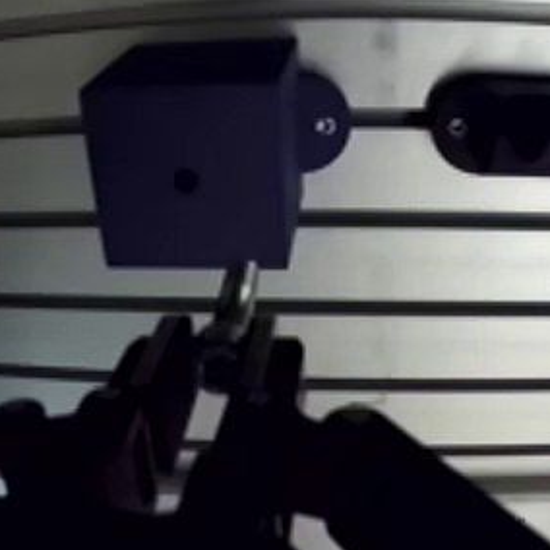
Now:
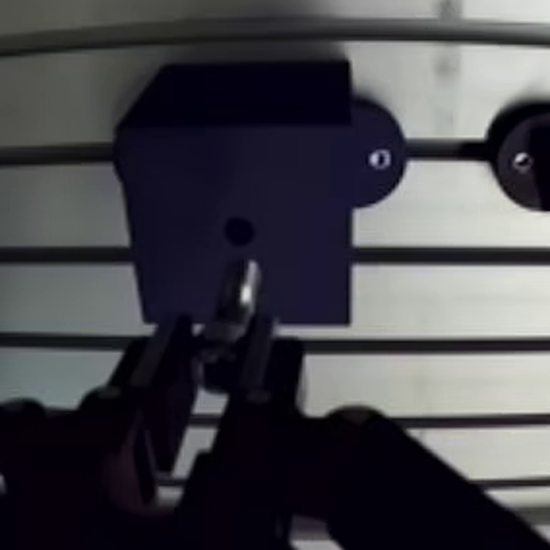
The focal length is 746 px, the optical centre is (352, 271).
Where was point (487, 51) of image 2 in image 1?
[421, 26]
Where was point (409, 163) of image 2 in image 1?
[353, 131]
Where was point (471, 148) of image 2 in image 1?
[414, 117]
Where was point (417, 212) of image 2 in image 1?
[362, 177]
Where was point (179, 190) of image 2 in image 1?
[133, 145]
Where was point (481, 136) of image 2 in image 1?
[420, 105]
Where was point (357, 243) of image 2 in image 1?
[305, 206]
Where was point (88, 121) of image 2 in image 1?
[67, 96]
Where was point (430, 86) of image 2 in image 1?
[372, 59]
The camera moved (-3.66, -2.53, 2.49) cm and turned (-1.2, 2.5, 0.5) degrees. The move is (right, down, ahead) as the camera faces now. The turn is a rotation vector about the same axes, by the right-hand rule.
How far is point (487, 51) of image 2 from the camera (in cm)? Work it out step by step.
In image 1: (421, 26)
Lens distortion: too large to triangulate
Estimated depth ≈ 27.7 cm
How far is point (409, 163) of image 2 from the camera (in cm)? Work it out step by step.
In image 1: (353, 131)
Lens distortion: small
Corrected for the turn = (353, 131) rotated by (1.2, -2.5, -0.5) degrees = (319, 115)
Disparity in x = 319 − 409 = -90 px
Pixels from centre = 319 − 352 = -33 px
Depth = (focal length × move right − pixels from centre × move ahead) / disparity = (746 × (-3.66) − (-33) × 2.49) / (-90) = (-2730.36 − (-82.17)) / (-90) = -2648.19 / (-90) = 29.4 cm
